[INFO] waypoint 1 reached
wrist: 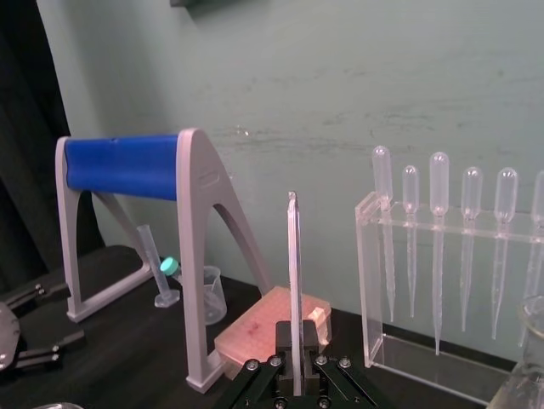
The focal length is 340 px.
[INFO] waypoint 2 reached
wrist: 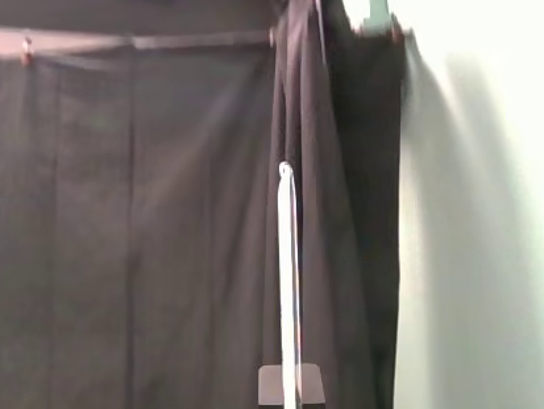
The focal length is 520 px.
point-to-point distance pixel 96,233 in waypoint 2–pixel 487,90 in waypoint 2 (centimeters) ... 92.3
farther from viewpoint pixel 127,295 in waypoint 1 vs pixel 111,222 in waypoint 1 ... pixel 111,222 in waypoint 1
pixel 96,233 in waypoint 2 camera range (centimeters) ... 122.9
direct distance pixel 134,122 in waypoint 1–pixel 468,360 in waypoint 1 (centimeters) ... 103.6
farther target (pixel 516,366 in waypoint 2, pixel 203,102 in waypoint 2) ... pixel 203,102 in waypoint 2
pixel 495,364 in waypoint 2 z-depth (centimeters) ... 100.2
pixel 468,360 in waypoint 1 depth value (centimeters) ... 34.5
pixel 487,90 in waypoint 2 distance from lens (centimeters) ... 104.7
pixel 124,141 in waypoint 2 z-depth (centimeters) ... 129.1
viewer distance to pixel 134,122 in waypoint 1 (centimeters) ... 104.0
